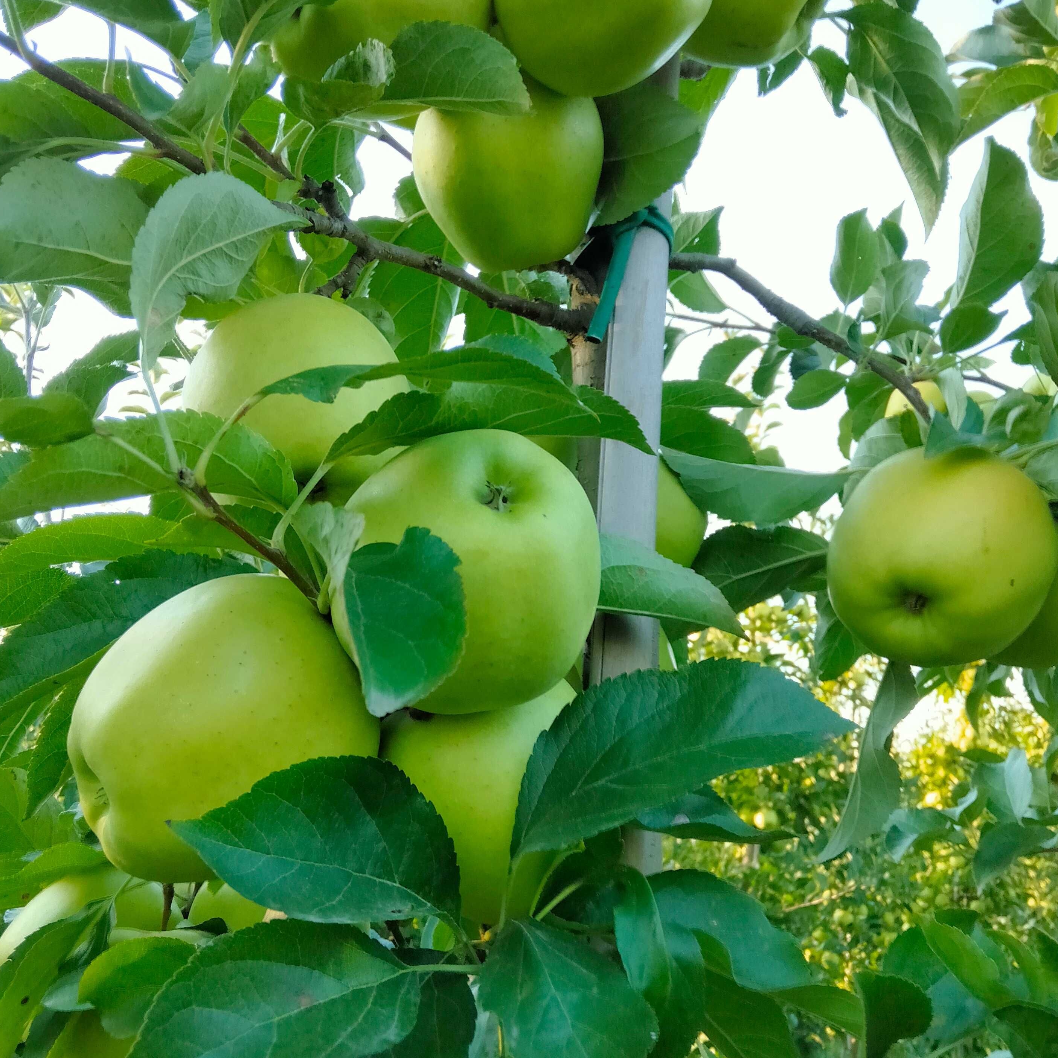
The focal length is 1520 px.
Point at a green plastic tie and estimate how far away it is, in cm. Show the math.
Position in the image: (620, 263)
Endpoints: (587, 338), (651, 207)
Size in the image = √((651 - 587)² + (338 - 207)²) = 146 px
Real size ≈ 5.0 cm
Depth = focal length × real size / size in the image = 1520 × 5.0 / 146 = 52.1 cm
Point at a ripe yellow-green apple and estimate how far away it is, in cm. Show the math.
Position in the image: (208, 716)
Endpoints: (86, 819), (321, 619)
Size in the image = √((321 - 86)² + (819 - 619)²) = 309 px
Real size ≈ 8.1 cm
Depth = focal length × real size / size in the image = 1520 × 8.1 / 309 = 39.8 cm
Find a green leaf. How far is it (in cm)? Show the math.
Position in the image: (659, 744)
Endpoints: (518, 804), (806, 694)
Size in the image = √((806 - 518)² + (804 - 694)²) = 308 px
Real size ≈ 8.0 cm
Depth = focal length × real size / size in the image = 1520 × 8.0 / 308 = 39.5 cm
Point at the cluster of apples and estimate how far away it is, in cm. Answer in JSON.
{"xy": [575, 22], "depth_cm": 46.7}
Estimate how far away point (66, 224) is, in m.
0.424
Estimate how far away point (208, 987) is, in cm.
35.9
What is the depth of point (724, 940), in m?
0.412
